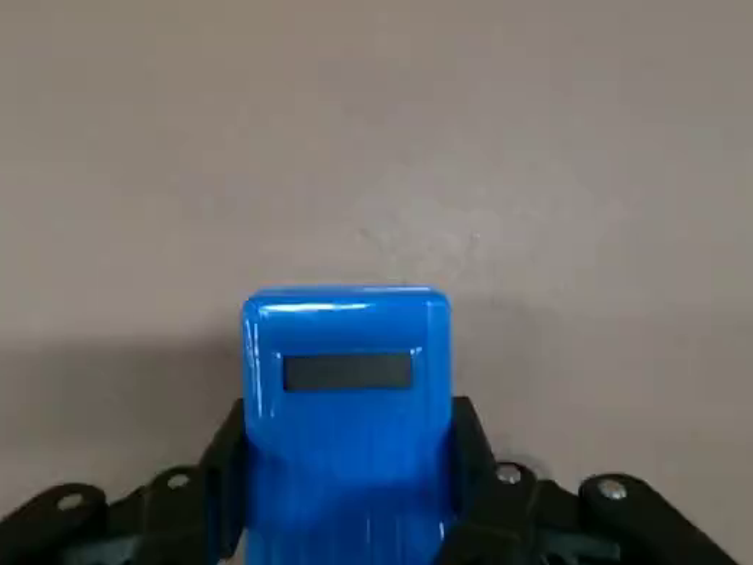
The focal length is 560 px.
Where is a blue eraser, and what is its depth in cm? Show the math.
Location: (344, 372)
Opposite edges: (246, 426), (450, 426)
Size in pixels = 450 - 246 = 204 px
Real size: about 4.8 cm
Distance from the camera = focal length * real size / size in pixels = 560 * 4.8 / 204 = 13.2 cm
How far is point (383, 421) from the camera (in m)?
0.130
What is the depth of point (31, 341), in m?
0.182
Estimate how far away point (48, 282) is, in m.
0.185
